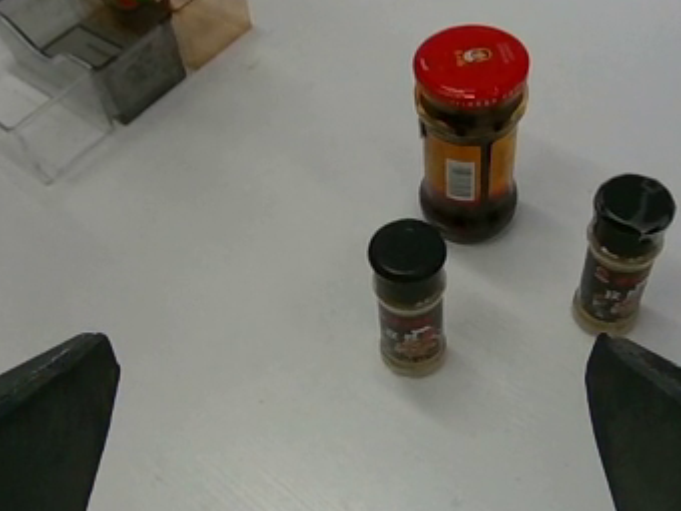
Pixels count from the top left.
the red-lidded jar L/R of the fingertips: right
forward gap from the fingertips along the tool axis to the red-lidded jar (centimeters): 25.8
